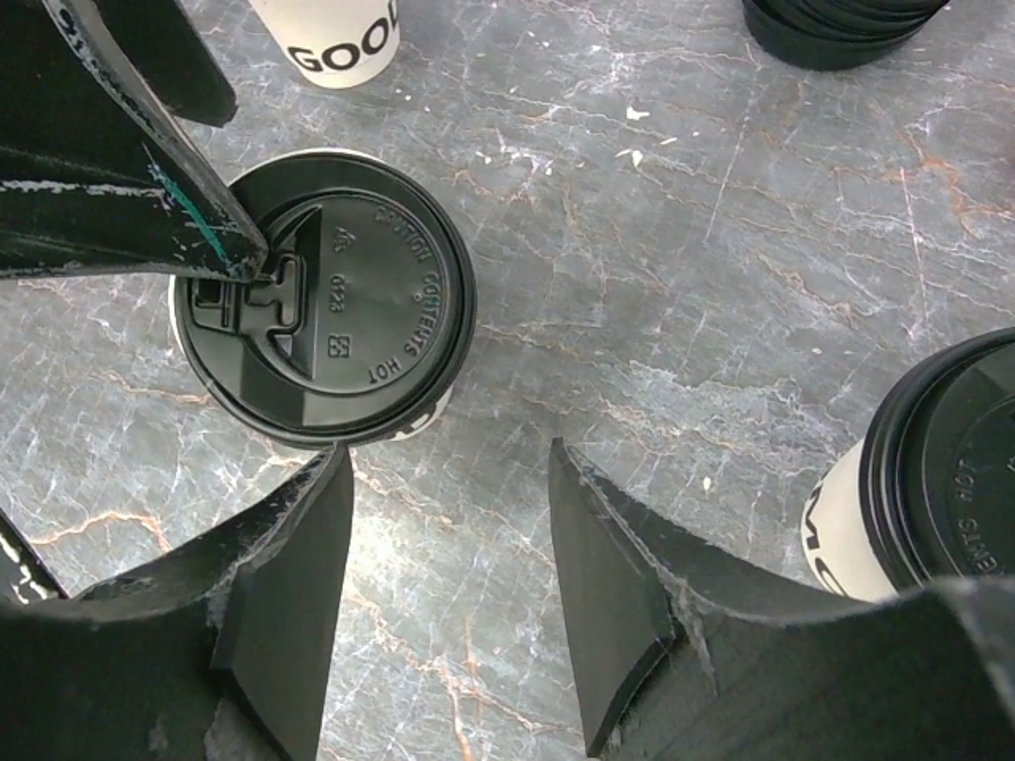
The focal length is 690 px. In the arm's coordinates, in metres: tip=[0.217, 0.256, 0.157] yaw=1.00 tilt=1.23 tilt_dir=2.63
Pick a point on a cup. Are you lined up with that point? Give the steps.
Cup: pixel (335, 35)
Where the gripper would land if it went straight down: (509, 538)
Offset right in the picture ~ -0.075 m
Offset up in the picture ~ 0.237 m
Picture right, in the arm's axes = (cos(yaw), sin(yaw)) = (cos(1.00), sin(1.00)) = (0.540, 0.841)
Picture up, in the arm's axes = (-sin(yaw), cos(yaw)) = (-0.841, 0.540)
Move = offset right * picture right + offset up * picture up = -0.075 * (0.540, 0.841) + 0.237 * (-0.841, 0.540) = (-0.240, 0.065) m
New position = tip + move = (0.217, 0.256) + (-0.240, 0.065) = (-0.023, 0.321) m
Distance to move = sqrt((-0.240)**2 + 0.065**2) = 0.249 m
Lined up (within 0.02 m)? 0.249 >= 0.02, so no
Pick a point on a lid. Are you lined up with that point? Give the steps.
Lid: pixel (327, 347)
Where the gripper would land if it went straight down: (509, 538)
Offset right in the picture ~ -0.041 m
Offset up in the picture ~ 0.040 m
Picture right, in the arm's axes = (cos(yaw), sin(yaw)) = (cos(1.00), sin(1.00)) = (0.540, 0.841)
Picture up, in the arm's axes = (-sin(yaw), cos(yaw)) = (-0.841, 0.540)
Move = offset right * picture right + offset up * picture up = -0.041 * (0.540, 0.841) + 0.040 * (-0.841, 0.540) = (-0.056, -0.013) m
New position = tip + move = (0.217, 0.256) + (-0.056, -0.013) = (0.161, 0.243) m
Distance to move = sqrt((-0.056)**2 + (-0.013)**2) = 0.057 m
Lined up (within 0.02 m)? 0.057 >= 0.02, so no
